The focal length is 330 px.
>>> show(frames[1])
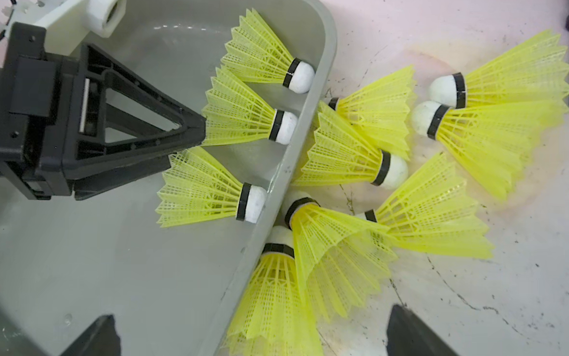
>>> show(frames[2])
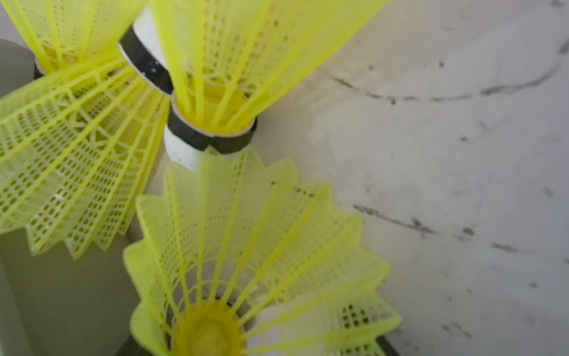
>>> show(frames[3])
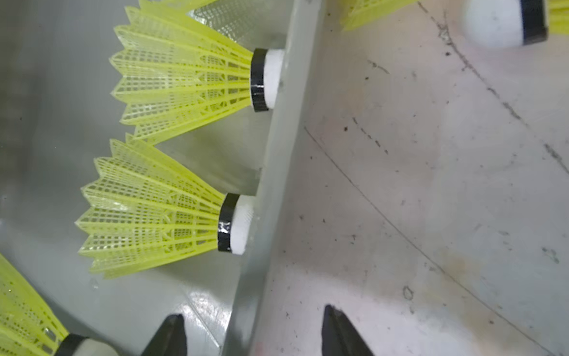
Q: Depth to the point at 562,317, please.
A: approx. 13.1 centimeters
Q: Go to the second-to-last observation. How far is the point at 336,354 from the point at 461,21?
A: approx. 7.8 centimeters
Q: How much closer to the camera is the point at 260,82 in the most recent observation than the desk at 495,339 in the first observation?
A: 8.3 centimeters
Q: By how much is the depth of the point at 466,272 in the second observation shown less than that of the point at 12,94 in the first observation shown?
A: 4.6 centimeters
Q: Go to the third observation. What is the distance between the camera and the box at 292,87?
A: approx. 9.7 centimeters
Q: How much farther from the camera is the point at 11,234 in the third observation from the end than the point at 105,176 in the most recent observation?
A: 14.1 centimeters
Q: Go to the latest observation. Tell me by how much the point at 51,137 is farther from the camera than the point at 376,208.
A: approx. 6.7 centimeters
